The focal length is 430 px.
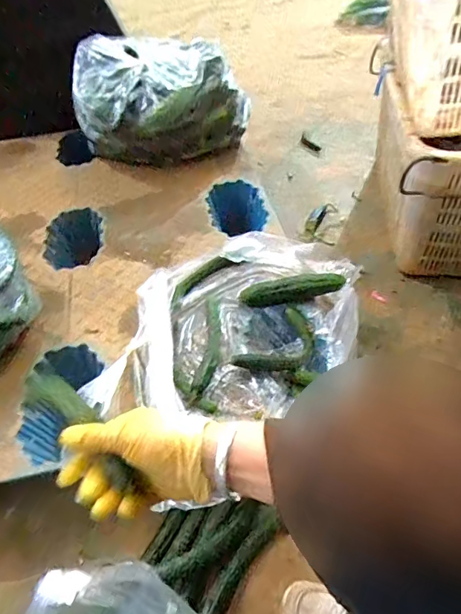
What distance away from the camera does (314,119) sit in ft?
5.181

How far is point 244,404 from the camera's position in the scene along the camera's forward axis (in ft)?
2.396

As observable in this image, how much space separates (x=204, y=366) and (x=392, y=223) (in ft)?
2.145

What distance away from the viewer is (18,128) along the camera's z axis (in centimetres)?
138.6

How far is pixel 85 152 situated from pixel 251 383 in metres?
0.907

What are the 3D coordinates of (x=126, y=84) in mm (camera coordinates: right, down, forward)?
(-258, -555, 1082)

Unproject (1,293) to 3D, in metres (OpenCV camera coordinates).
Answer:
(-0.430, -0.024, 0.814)

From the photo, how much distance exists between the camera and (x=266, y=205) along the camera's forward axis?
3.508 ft

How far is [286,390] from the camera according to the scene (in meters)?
0.751

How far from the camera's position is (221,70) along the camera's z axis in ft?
3.569

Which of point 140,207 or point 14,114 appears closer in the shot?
point 140,207

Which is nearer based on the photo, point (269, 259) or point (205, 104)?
point (269, 259)

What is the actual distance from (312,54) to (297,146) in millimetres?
750

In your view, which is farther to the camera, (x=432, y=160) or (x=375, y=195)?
(x=375, y=195)

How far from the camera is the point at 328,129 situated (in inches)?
61.28

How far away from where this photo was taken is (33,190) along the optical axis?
1.279m

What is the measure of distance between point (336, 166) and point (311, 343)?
801mm

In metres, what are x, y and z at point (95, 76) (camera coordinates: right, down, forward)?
(-0.346, -0.592, 1.114)

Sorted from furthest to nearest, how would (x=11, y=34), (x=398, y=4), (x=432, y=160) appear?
(x=11, y=34), (x=398, y=4), (x=432, y=160)

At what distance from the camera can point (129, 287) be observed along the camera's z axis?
3.064 feet

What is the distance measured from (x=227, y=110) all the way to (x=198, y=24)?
1618 mm

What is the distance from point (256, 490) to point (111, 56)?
119.8cm

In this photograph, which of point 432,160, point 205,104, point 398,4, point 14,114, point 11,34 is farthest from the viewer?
point 14,114
